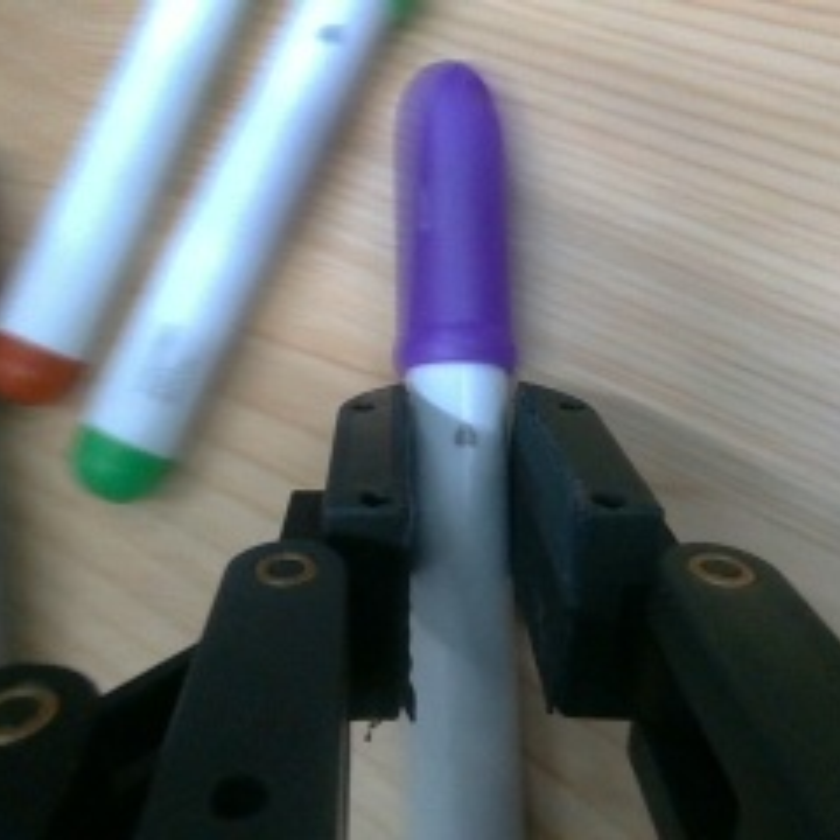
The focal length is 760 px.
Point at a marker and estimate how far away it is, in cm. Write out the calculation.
Position in the image: (68, 274)
Opposite edges: (69, 173), (151, 211)
Apparent size = sqrt((151 - 69)^2 + (211 - 173)^2) = 90 px
Actual size: about 1.5 cm
Depth = focal length * actual size / apparent size = 760 * 1.5 / 90 = 12.7 cm
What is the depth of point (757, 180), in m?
0.113
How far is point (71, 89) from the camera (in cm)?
14.3
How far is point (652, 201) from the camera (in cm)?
11.6
